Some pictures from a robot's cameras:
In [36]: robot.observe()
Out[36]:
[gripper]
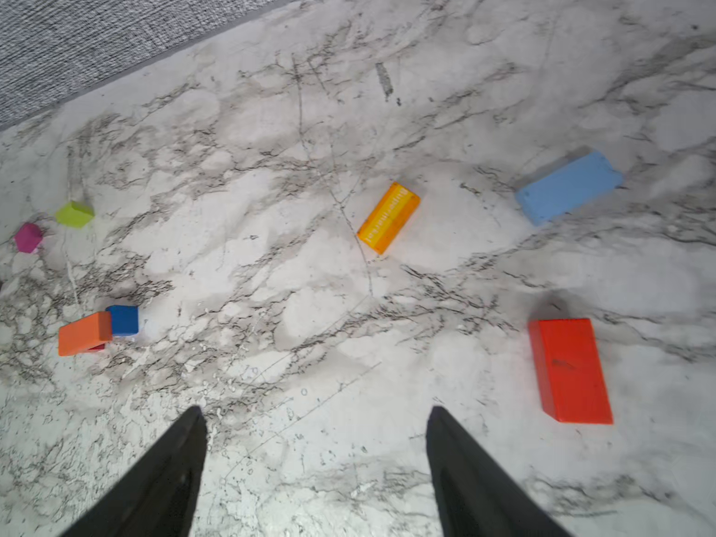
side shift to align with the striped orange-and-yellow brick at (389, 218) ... right: 2.6 inches
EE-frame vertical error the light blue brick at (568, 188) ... up: 0.8 inches
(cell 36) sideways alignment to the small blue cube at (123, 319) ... left: 8.4 inches
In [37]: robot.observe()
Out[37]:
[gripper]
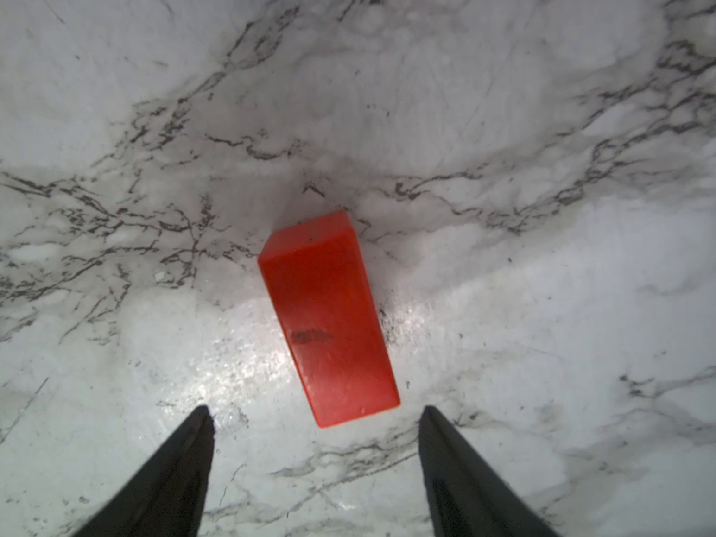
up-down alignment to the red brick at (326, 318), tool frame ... up: 1.1 inches
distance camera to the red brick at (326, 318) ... 3.7 inches
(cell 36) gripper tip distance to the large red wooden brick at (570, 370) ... 7.7 inches
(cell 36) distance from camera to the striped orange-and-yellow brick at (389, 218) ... 10.8 inches
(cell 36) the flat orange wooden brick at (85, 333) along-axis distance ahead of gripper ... 7.7 inches
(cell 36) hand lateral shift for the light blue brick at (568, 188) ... right: 7.5 inches
